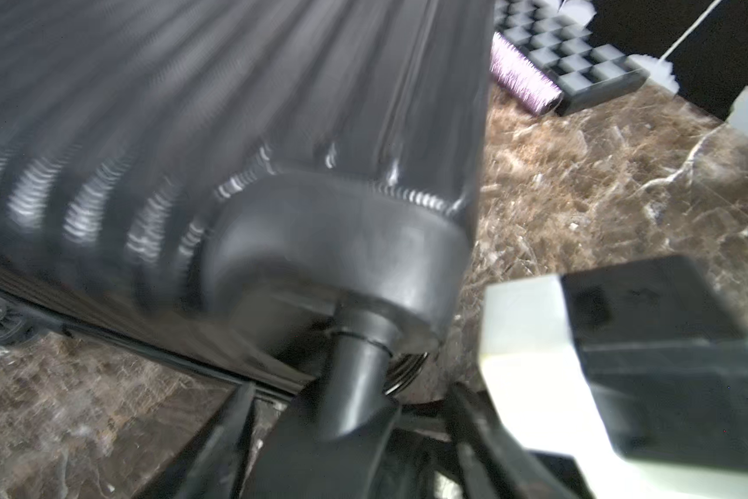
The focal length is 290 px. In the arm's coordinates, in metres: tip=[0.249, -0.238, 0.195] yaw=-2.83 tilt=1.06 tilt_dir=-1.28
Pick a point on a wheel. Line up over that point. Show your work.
Wheel: at (3, 332)
Spot straight below the gripper: (348, 397)
Error right in the picture ≈ -0.306 m
Error up in the picture ≈ 0.066 m
Picture right, in the arm's axes = (cos(yaw), sin(yaw)) = (cos(-2.83), sin(-2.83)) = (-0.952, -0.307)
Picture up, in the arm's axes = (-sin(yaw), cos(yaw)) = (0.307, -0.952)
Move = error right × picture right + error up × picture up = -0.306 × (-0.952, -0.307) + 0.066 × (0.307, -0.952) = (0.312, 0.031) m
Goal = tip + move = (0.249, -0.238) + (0.312, 0.031) = (0.561, -0.207) m
Length of the move = √(0.312² + 0.031²) = 0.314 m
Lined up before moving (within 0.02 m)? 0.314 ≥ 0.02, so no
